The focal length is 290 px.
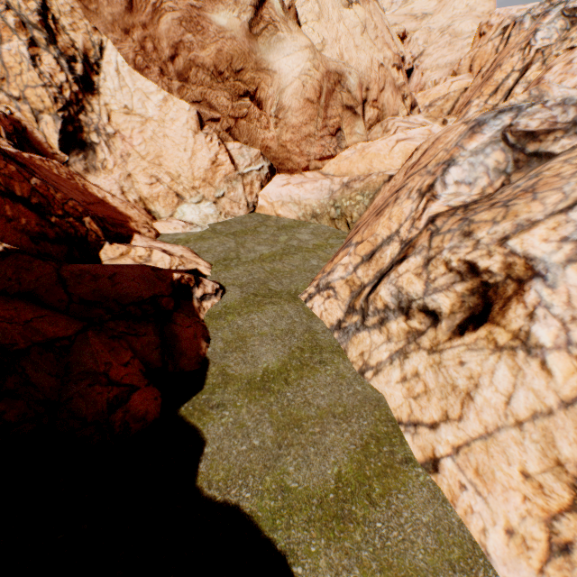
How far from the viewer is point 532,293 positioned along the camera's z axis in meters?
4.89

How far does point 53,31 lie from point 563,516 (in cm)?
2433

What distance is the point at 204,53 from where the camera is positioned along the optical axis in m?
15.7

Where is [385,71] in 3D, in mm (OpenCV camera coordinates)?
(7433, -16628, 22125)

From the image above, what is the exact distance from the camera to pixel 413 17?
59219 millimetres

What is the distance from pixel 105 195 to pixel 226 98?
892cm

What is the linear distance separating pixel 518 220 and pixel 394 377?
4.21 metres

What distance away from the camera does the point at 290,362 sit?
26.5 ft

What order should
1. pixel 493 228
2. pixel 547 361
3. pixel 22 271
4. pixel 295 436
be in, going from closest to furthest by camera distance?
pixel 547 361 → pixel 493 228 → pixel 295 436 → pixel 22 271

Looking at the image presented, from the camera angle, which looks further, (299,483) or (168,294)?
(168,294)

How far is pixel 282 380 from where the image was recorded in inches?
297

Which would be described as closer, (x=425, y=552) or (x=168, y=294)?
(x=425, y=552)

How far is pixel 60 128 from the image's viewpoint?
14320 millimetres

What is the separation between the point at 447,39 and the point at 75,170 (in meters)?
57.8

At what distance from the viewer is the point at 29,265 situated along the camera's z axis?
7.73 meters

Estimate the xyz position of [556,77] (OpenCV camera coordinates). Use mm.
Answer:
(9035, -7122, 9719)

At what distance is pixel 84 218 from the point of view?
35.3ft

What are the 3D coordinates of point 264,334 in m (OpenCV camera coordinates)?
(-0.74, 1.41, 8.93)

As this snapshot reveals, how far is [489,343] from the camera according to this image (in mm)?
5309

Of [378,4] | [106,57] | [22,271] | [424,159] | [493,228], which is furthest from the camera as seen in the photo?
[378,4]

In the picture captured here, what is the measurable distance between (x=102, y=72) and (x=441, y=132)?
57.5 feet

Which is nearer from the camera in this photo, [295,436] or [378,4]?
[295,436]

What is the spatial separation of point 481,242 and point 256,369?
5980 mm
